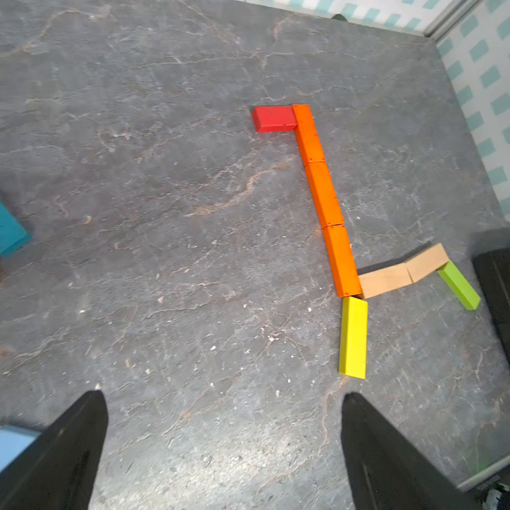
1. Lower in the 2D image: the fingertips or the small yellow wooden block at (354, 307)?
The fingertips.
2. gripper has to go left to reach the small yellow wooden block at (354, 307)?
No.
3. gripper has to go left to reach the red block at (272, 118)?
No.
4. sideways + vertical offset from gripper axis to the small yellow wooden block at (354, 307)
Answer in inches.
Right by 6.8 in and down by 5.5 in.
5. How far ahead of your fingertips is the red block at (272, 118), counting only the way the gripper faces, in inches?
Approx. 14.7 in.
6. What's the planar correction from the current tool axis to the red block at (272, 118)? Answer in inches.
Right by 2.9 in and up by 2.3 in.
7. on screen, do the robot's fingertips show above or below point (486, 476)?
Above.
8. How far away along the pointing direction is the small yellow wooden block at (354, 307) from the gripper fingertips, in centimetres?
Approx. 23.0 cm.
